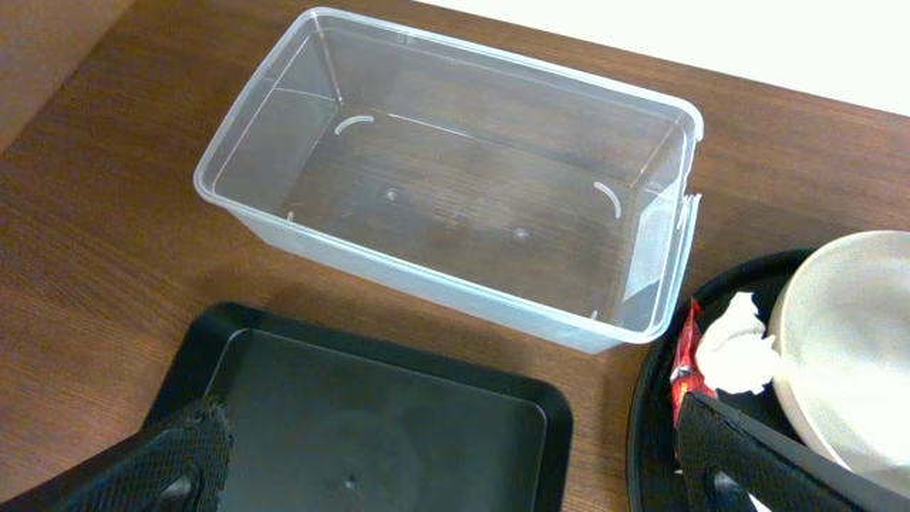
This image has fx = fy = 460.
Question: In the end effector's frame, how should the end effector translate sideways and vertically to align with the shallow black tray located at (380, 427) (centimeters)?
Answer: Left: 5 centimeters; down: 18 centimeters

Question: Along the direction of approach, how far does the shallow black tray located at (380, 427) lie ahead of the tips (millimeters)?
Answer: 172 millimeters

